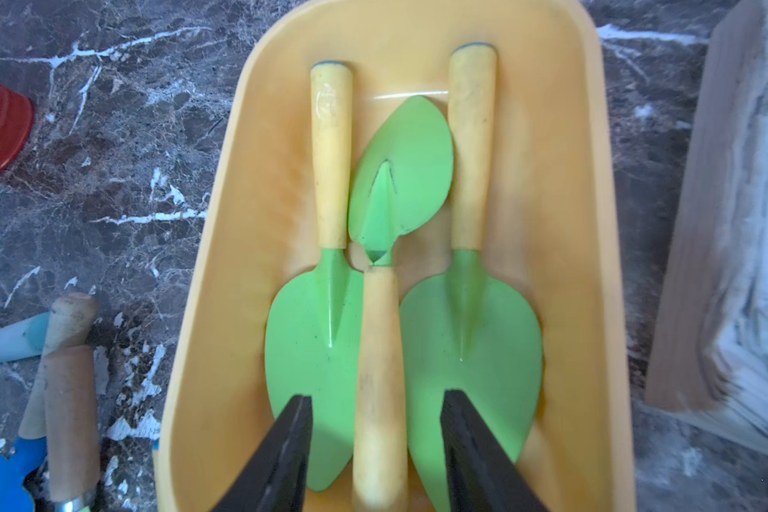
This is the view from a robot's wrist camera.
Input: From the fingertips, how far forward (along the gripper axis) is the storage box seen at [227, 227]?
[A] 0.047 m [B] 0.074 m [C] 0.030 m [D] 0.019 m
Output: [B] 0.074 m
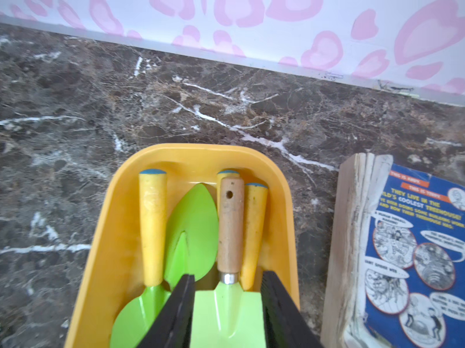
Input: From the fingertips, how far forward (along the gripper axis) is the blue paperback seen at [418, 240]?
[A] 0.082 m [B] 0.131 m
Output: [A] 0.082 m
